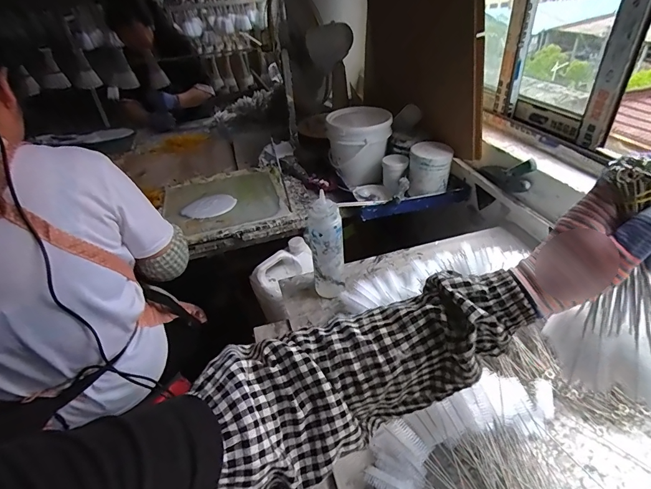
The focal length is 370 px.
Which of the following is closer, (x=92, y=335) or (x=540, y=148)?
(x=92, y=335)

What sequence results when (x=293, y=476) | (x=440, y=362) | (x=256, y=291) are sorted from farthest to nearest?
(x=256, y=291) → (x=440, y=362) → (x=293, y=476)

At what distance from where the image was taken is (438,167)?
97.0 centimetres

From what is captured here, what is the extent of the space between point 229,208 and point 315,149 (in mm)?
488

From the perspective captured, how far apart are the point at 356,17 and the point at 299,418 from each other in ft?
4.616

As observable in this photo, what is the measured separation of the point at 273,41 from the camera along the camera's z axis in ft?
3.392

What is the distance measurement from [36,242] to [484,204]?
957 mm

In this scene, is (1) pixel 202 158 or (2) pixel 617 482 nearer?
(2) pixel 617 482

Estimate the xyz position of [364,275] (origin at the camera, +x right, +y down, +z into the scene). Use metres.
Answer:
(0.083, 0.068, 0.803)

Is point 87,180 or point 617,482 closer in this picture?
point 617,482

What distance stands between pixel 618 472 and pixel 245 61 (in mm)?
2781

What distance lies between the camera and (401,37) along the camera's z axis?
1391 mm

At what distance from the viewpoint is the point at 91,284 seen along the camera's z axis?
58.1 centimetres

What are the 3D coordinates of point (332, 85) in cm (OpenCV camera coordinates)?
(2.8, -58.1, 136.7)

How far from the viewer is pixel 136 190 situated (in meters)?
0.667

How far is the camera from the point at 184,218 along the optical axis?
101.4cm

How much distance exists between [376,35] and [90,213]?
1.225 m

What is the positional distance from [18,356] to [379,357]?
57.9 centimetres

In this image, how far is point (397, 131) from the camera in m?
1.096

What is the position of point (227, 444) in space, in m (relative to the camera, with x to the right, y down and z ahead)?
(-0.068, 0.138, 0.259)

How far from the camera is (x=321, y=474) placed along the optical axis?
11.78 inches

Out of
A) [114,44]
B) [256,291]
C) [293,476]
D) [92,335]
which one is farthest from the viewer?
[114,44]

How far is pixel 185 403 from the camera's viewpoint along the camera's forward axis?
0.279m
